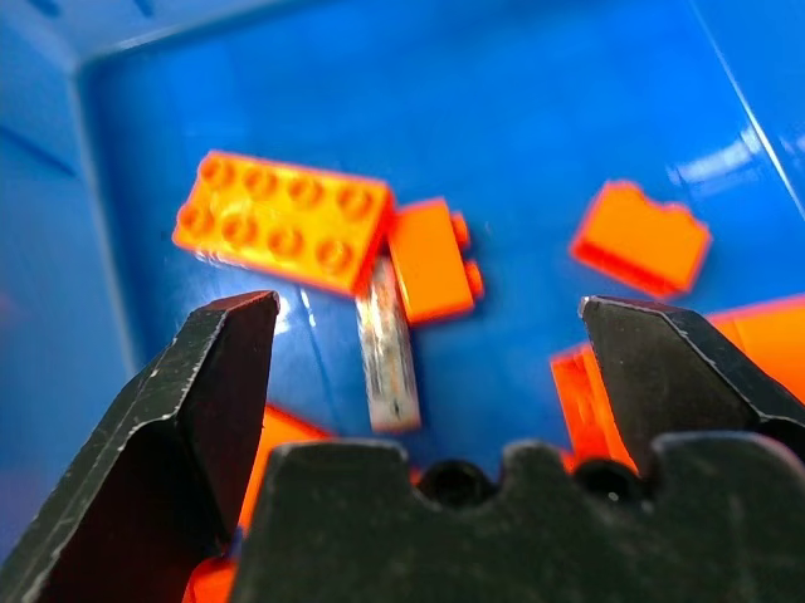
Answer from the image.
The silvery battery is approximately 1.2 centimetres in width.
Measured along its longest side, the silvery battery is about 4.2 centimetres.
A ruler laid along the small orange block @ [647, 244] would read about 3.1 centimetres.
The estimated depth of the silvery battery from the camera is 12.5 centimetres.
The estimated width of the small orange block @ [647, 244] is 2.2 centimetres.
